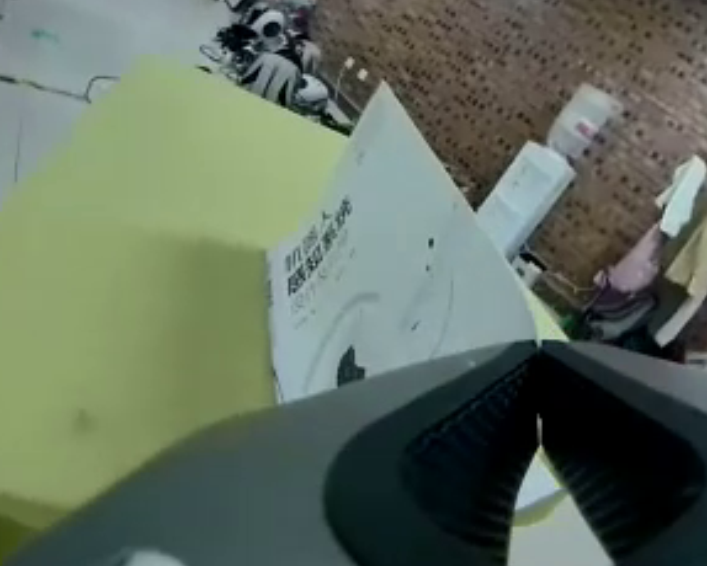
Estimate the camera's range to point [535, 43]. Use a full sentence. Point [535, 43] appears at a camera distance of 2.00 m.
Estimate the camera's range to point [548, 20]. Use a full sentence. Point [548, 20] appears at a camera distance of 1.90 m.
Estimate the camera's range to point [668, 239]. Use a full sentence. Point [668, 239] appears at a camera distance of 1.35 m.
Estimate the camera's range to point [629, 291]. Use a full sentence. Point [629, 291] appears at a camera distance of 1.54 m.
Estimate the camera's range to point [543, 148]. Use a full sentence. Point [543, 148] appears at a camera distance of 1.85 m.
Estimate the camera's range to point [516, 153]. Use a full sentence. Point [516, 153] appears at a camera distance of 2.25 m.
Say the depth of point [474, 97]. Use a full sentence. From where the picture was taken, point [474, 97] is about 2.39 m away.
